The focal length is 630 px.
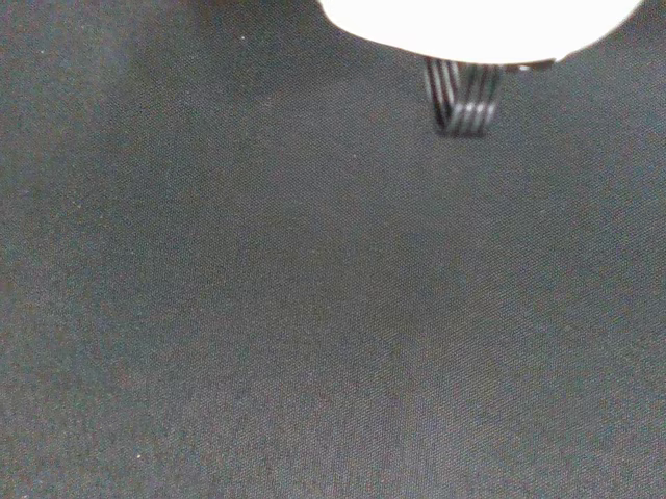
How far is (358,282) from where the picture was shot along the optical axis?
0.20 m

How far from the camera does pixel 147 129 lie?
210 millimetres

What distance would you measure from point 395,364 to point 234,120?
9.5 centimetres

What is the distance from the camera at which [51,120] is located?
212mm

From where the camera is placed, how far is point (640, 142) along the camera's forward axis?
0.665ft

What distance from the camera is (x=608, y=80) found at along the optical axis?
205mm

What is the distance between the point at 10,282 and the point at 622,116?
20.3 centimetres

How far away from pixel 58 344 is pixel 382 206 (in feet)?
0.37

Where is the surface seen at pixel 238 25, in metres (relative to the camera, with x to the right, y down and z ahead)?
(-0.032, -0.075, 0.212)

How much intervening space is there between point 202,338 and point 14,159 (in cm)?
8.6

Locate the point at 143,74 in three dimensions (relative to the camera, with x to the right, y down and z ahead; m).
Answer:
(-0.064, -0.059, 0.212)

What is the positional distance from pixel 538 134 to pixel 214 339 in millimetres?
122

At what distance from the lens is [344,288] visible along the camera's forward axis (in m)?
0.20

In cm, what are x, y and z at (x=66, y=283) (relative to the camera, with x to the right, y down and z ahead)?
(-8.7, 1.1, 20.6)

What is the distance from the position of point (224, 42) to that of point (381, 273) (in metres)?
0.09

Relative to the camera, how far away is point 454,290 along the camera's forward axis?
0.20 metres

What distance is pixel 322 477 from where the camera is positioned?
0.20m

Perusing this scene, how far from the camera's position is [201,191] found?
0.680 feet
